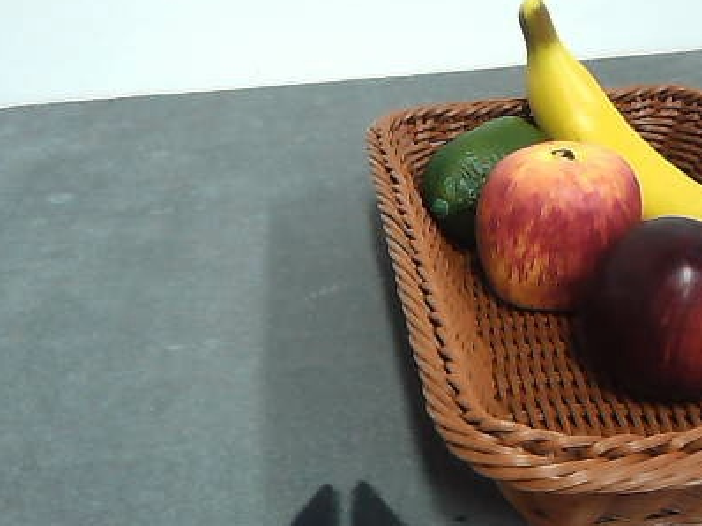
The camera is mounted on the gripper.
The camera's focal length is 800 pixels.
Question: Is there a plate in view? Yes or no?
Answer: No.

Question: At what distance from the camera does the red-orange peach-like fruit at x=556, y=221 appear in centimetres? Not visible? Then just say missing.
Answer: Roughly 32.3 centimetres.

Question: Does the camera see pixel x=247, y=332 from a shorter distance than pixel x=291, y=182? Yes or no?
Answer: Yes.

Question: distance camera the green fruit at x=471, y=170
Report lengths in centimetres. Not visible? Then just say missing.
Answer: Roughly 38.9 centimetres.

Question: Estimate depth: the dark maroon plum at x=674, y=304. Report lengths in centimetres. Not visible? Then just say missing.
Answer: Roughly 27.4 centimetres.

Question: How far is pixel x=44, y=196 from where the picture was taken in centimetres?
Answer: Roughly 52.9 centimetres.

